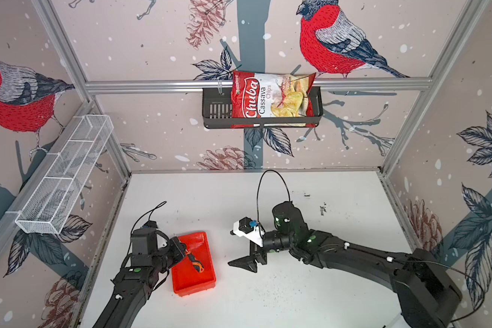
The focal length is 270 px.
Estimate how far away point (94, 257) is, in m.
1.02
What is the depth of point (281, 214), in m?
0.66
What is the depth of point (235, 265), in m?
0.74
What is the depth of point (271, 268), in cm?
93.7
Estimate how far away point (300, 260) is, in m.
0.65
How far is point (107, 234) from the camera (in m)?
1.09
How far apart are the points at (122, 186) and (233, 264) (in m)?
0.76
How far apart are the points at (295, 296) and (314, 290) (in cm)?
6.9
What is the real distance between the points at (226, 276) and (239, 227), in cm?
31.4
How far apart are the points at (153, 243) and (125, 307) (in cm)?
19.1
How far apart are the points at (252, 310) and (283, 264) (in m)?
0.19
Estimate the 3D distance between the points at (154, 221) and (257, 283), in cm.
38.9
